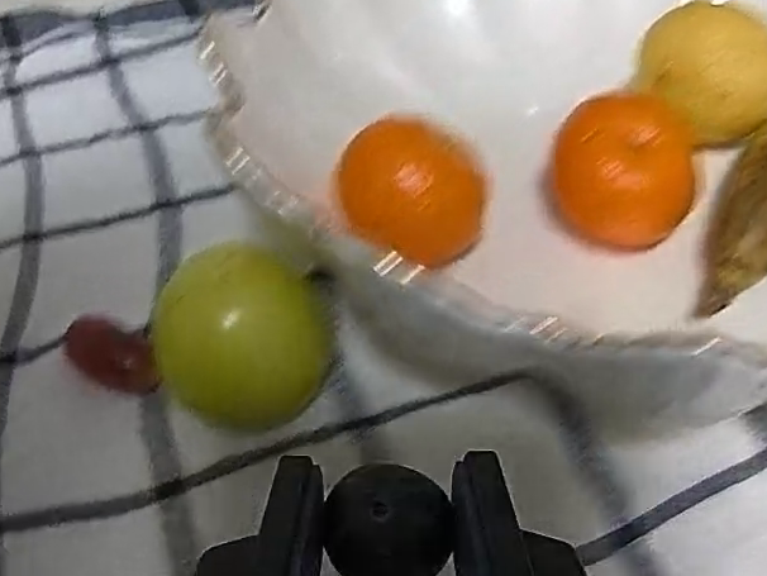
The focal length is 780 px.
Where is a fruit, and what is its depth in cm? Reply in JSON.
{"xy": [623, 175], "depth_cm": 21.9}
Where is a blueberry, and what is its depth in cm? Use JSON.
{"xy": [390, 529], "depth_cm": 10.4}
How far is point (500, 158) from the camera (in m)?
0.282
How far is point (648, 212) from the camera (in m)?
0.221
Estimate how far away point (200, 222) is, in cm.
27.7
